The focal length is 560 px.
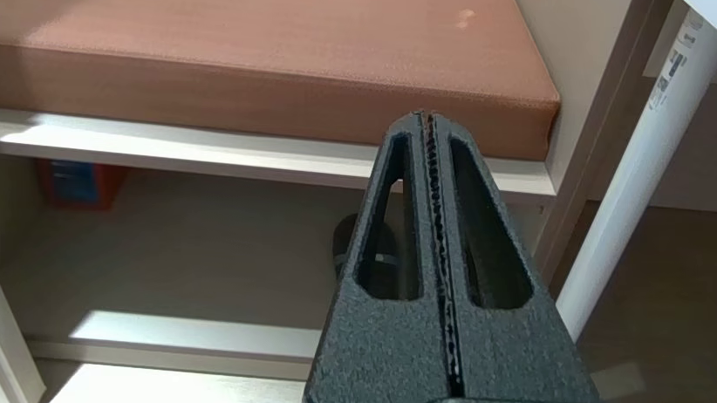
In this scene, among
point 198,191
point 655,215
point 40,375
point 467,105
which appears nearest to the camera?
point 467,105

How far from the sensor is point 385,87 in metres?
0.588

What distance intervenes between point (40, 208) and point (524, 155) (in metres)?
0.813

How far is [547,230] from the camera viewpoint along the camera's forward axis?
0.635 metres

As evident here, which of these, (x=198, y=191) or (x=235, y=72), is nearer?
(x=235, y=72)

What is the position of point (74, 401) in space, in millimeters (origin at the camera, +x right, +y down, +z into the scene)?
(-402, 283, 817)

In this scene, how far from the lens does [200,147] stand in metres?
0.609

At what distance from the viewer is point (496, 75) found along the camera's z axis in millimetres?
609

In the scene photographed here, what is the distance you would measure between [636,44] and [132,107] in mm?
518

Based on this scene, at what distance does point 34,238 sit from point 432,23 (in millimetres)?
729

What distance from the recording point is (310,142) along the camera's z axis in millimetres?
633

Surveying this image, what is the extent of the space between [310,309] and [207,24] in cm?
46.2

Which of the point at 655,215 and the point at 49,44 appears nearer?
the point at 49,44

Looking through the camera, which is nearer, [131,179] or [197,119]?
[197,119]

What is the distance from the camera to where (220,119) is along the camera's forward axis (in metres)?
0.621

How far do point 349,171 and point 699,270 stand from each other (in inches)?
33.62

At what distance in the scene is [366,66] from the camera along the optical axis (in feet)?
1.951

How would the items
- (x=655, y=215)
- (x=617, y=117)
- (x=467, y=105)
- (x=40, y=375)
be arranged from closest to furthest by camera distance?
(x=617, y=117)
(x=467, y=105)
(x=40, y=375)
(x=655, y=215)

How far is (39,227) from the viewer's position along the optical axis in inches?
37.23

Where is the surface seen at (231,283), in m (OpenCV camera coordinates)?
(-0.201, 0.130, 0.909)

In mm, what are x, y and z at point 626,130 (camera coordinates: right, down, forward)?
(267, -70, 540)

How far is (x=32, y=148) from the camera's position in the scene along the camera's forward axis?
594 millimetres

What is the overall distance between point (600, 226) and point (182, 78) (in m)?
0.455
